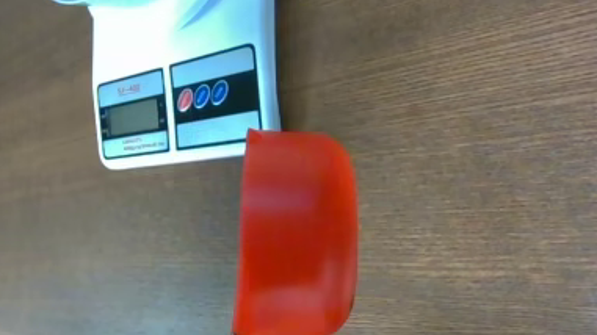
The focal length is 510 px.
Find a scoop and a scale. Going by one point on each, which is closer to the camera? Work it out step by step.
Scoop: pixel (296, 288), depth ≈ 9.7 cm
Scale: pixel (184, 64), depth ≈ 32.5 cm
Compare the depths: 9.7 < 32.5
Closer: scoop
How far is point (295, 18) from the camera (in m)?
0.30
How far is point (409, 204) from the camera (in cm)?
25.7
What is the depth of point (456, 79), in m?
0.25
